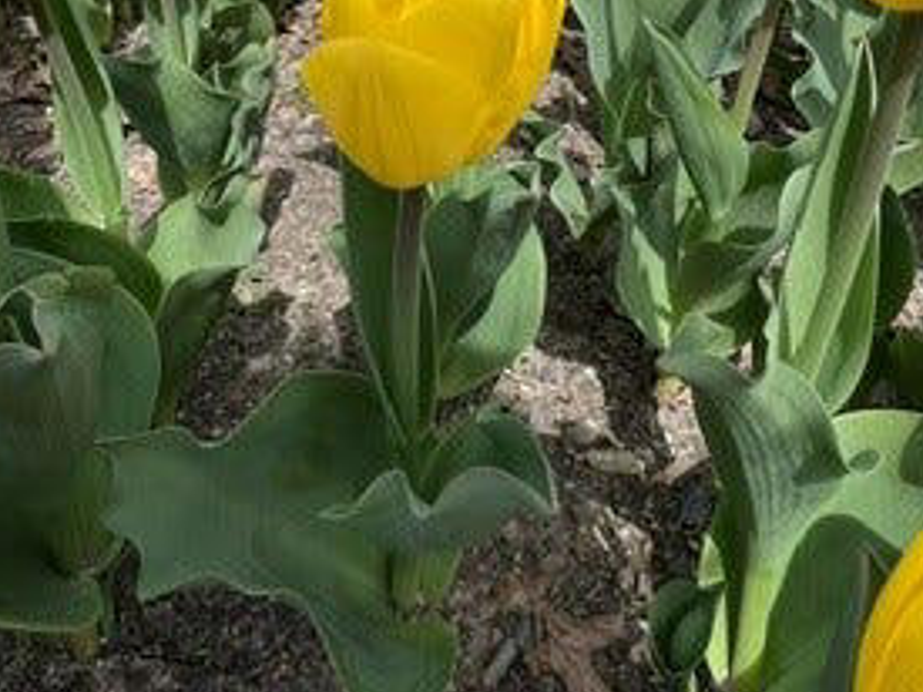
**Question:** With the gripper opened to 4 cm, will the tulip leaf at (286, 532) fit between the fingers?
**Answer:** No.

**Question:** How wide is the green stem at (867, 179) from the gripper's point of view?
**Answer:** 0.9 cm.

